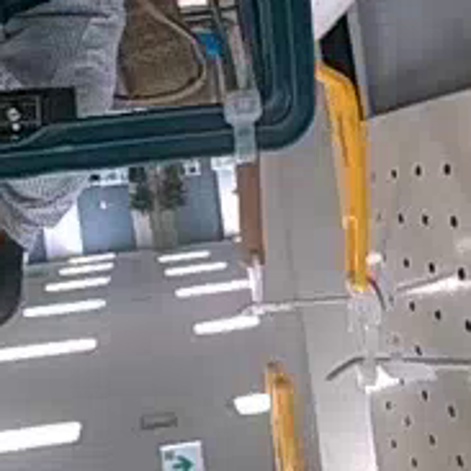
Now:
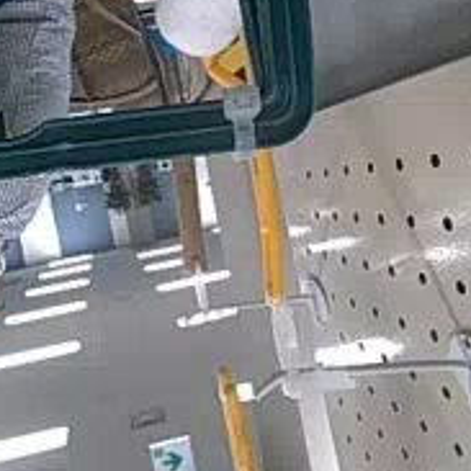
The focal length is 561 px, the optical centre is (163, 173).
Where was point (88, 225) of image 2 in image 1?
[111, 224]
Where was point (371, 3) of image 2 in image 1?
[455, 8]
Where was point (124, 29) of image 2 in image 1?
[172, 29]
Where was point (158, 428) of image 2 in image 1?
[169, 431]
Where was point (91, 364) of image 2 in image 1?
[106, 362]
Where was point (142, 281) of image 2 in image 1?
[163, 284]
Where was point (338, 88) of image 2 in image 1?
[410, 91]
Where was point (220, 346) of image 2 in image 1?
[236, 355]
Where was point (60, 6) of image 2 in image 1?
[112, 2]
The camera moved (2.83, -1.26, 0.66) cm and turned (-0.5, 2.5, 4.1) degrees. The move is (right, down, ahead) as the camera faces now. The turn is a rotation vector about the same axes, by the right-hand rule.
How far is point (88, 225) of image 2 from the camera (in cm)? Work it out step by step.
In image 1: (111, 224)
Lens distortion: small
With the camera's turn undone = (111, 224) rotated by (0.5, -2.5, -4.1) degrees = (90, 224)
Disparity in x = 90 - 88 = 2 px, too small to triangulate
Estimated depth ~ 491.5 cm
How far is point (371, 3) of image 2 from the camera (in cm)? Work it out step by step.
In image 1: (455, 8)
Lens distortion: small
With the camera's turn undone = (455, 8) rotated by (0.5, -2.5, -4.1) degrees = (413, -13)
Disparity in x = 413 - 371 = 42 px
Pixels from centre = 413 - 163 = 250 px
Depth = (focal length * move right - pixels from centre * move ahead) / disparity = (561 * 2.83 - 250 * 0.66) / 42 = (1587.63 - 165) / 42 = 1422.63 / 42 = 33.9 cm
